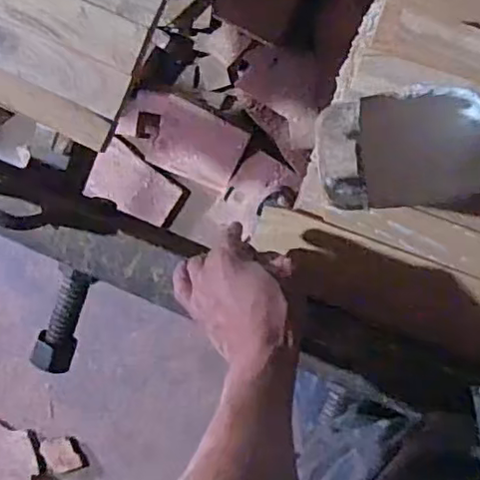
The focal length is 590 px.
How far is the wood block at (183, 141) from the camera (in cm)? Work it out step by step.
Endpoints: (124, 110), (237, 166)
True size ≈ 28.2 cm
Apparent size = √((237 - 124)² + (166 - 110)²) = 126 px
Distance from the camera = focal length · true size / apparent size = 590 · 28.2 / 126 = 132.0 cm
